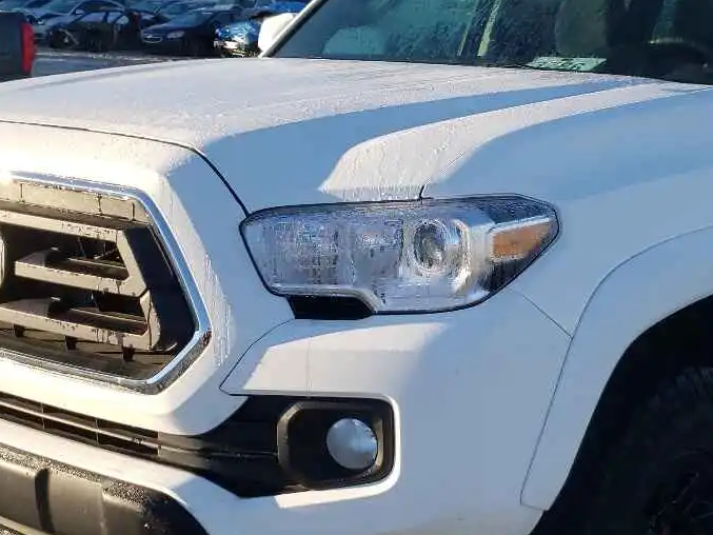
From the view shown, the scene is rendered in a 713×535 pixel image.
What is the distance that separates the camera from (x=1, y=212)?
8.61ft

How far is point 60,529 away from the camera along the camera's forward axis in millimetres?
2437

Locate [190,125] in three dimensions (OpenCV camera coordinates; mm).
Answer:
(-314, -268, 2502)

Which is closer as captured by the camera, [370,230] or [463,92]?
[370,230]

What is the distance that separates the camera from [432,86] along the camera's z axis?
9.83 ft

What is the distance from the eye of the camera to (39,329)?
99.7 inches

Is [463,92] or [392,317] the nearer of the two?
[392,317]

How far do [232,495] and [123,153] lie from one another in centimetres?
66

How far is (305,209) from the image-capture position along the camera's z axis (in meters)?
2.30

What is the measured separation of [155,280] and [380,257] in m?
0.41

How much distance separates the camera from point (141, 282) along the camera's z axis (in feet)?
7.69

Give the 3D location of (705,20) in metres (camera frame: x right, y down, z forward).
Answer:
(0.92, -0.65, 3.37)

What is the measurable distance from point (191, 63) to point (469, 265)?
1.81m

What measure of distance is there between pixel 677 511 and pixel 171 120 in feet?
4.43

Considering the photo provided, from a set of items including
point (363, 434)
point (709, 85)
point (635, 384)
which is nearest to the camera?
point (363, 434)

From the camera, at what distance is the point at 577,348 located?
2.30 meters

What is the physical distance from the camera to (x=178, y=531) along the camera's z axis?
2.25 metres

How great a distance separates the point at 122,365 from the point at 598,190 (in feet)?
3.12

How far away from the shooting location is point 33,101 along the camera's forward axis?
294cm

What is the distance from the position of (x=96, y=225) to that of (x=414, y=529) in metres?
0.82

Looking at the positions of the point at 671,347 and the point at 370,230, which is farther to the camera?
the point at 671,347

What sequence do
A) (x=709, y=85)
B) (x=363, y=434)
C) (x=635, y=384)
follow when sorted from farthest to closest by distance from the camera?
(x=709, y=85) > (x=635, y=384) > (x=363, y=434)

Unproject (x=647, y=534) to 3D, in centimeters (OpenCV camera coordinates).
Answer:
(61, 56, 265)
